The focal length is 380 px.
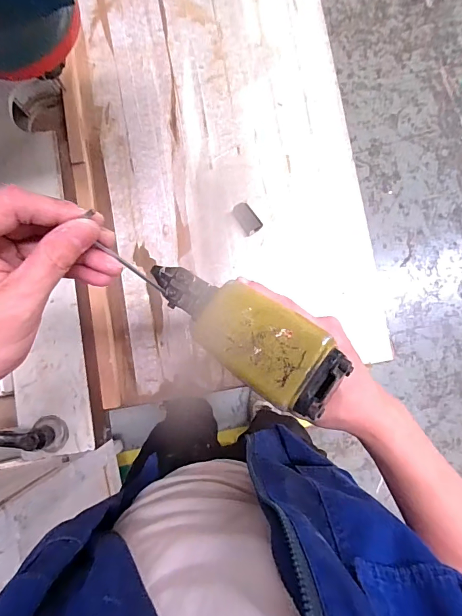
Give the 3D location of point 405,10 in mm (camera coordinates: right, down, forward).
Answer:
(685, -1166, 1483)

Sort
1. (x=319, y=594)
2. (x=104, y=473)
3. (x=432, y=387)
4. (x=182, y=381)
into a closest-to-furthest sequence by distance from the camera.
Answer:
(x=319, y=594), (x=182, y=381), (x=104, y=473), (x=432, y=387)

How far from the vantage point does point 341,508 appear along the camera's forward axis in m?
0.266

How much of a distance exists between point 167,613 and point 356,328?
1.219 ft

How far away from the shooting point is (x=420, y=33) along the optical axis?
147.9 centimetres

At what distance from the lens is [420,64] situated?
4.841 ft

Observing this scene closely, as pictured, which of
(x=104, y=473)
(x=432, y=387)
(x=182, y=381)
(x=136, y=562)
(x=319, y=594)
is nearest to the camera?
(x=319, y=594)

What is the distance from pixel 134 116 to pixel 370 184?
1.130 m

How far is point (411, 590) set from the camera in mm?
209

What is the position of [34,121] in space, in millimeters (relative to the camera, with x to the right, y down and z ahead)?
(-275, -262, 530)

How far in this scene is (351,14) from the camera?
147.9 centimetres

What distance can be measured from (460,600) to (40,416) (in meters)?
0.431

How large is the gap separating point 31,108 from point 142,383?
1.348 feet

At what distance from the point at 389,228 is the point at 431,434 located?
77.0 cm

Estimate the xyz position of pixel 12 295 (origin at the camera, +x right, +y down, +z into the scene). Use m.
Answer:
(-0.119, -0.007, 0.205)

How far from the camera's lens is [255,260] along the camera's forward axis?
0.513 meters

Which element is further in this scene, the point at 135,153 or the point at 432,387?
the point at 432,387

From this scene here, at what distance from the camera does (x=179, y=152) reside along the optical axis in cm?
53.0

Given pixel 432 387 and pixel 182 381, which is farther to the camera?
pixel 432 387

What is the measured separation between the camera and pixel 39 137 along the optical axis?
47.4cm

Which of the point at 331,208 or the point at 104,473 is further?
the point at 104,473

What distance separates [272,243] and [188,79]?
264 millimetres

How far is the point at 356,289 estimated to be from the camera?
499 millimetres
